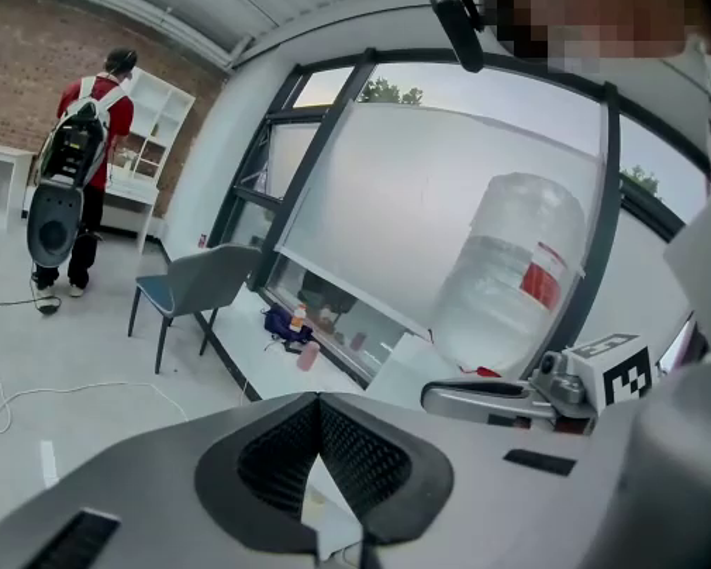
distance from camera to point column 279, row 265 (m): 1.57
camera depth of point column 273, row 238 (m): 1.48
nearer item, point column 182, row 248 vs point column 325, row 128: point column 325, row 128
point column 306, row 216 depth (m): 1.47
